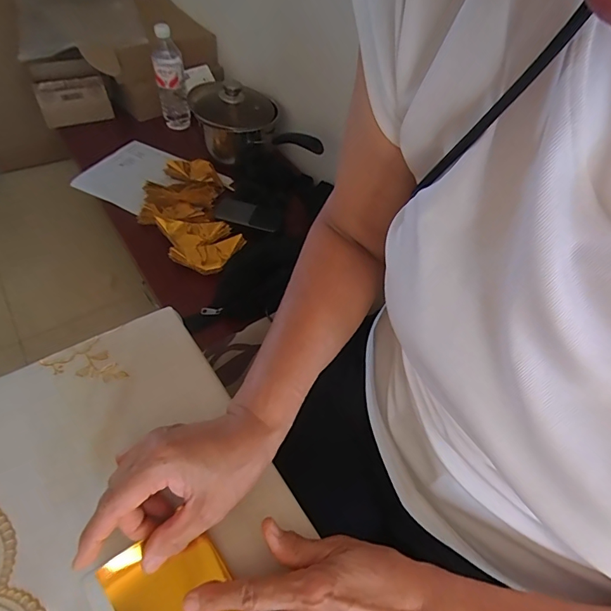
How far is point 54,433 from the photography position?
368mm

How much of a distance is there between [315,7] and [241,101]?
0.306m

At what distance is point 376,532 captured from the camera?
0.407 m

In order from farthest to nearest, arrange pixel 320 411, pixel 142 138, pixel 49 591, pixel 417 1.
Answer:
pixel 142 138
pixel 320 411
pixel 49 591
pixel 417 1

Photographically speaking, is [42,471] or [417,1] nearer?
[417,1]

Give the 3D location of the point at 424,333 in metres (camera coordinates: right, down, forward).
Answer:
(0.074, 0.018, 0.266)

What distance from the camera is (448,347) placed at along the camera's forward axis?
253mm

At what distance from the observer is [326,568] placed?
0.287 m

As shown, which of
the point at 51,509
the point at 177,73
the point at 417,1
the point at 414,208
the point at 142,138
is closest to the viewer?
the point at 417,1

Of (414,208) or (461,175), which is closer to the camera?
(461,175)

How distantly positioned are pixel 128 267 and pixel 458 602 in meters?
1.051

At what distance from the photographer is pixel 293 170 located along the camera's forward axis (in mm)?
939

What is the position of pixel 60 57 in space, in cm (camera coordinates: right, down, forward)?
(-57.9, -58.6, 100.8)

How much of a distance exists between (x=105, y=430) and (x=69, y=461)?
35mm

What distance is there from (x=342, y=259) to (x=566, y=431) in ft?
0.763

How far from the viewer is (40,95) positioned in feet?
3.234

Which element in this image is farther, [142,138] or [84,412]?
[142,138]

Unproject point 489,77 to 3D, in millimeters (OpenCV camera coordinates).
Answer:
(85, -105, 196)

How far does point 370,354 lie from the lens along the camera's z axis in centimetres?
45.2

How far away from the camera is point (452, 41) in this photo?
0.667 ft

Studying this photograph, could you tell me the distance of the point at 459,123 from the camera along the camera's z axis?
22.1cm

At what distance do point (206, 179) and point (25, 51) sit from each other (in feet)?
1.694

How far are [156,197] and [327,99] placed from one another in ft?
1.574
